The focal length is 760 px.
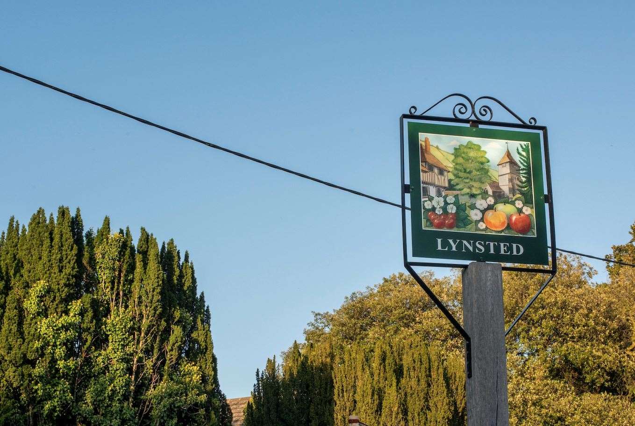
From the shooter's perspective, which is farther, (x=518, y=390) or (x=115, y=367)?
(x=518, y=390)

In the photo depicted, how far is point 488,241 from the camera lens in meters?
6.39

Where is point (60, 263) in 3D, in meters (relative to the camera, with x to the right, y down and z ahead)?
(-7.02, 1.38, 20.66)

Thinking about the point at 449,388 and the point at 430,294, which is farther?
the point at 449,388

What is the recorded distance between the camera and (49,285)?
2023 cm

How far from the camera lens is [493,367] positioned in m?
6.02

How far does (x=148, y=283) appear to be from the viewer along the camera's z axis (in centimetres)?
2162

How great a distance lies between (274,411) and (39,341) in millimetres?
6758

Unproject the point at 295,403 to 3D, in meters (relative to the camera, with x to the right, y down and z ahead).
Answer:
(-0.64, 5.46, 21.72)

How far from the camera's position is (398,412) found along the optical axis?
2088 centimetres

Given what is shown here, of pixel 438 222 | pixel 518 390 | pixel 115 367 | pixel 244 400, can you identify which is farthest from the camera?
pixel 244 400

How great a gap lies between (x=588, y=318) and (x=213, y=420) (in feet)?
51.7

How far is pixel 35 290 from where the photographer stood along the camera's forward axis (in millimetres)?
19969

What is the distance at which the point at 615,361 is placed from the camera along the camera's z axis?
28.5 meters

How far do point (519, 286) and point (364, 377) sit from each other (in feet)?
39.4

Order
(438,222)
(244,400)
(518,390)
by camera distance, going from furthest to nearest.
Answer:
(244,400), (518,390), (438,222)

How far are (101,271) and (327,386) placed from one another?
7.23 meters

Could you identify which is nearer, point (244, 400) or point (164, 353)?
point (164, 353)

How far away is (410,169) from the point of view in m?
6.34

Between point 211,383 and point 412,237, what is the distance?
17148 mm

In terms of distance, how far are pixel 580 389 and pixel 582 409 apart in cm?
481

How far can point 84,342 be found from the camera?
67.1ft

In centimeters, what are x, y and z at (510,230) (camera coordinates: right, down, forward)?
(166, 15, 649)
